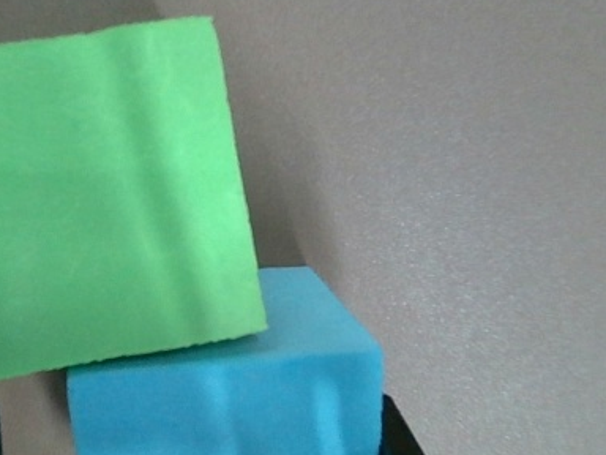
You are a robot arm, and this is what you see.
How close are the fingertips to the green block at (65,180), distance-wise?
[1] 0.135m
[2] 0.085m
2
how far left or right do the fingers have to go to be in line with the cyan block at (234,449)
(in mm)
13mm to the right
